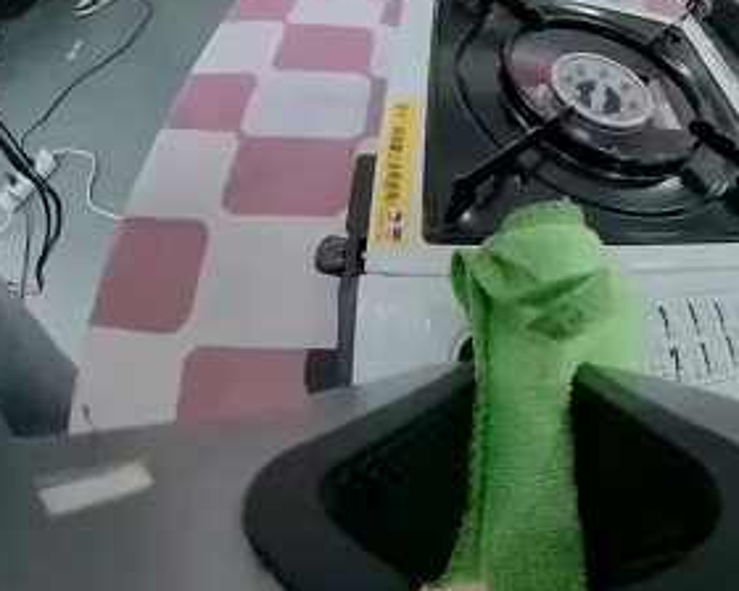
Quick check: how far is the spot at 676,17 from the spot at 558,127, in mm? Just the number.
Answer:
466
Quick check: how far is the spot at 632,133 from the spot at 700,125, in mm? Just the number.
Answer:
40
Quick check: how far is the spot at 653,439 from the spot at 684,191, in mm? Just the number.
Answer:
154
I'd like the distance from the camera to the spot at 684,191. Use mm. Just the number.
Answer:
151
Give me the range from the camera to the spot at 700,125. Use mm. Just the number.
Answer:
145
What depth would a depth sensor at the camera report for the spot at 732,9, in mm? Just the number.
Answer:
1181
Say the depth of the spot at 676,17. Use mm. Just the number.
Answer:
336
